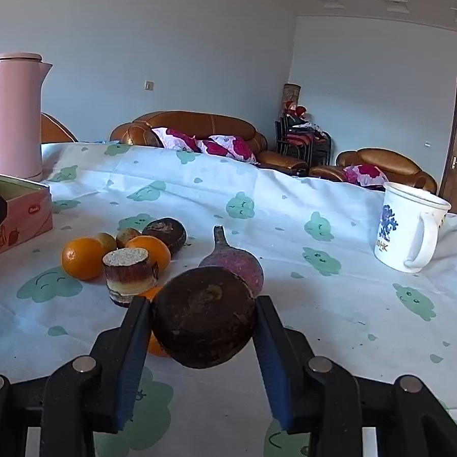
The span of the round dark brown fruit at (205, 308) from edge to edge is 3.7 cm.
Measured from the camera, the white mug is 30.3 cm away.
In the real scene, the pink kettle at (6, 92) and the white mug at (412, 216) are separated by 59.4 cm, point to point.
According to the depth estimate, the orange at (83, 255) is 23.3 cm from the camera.
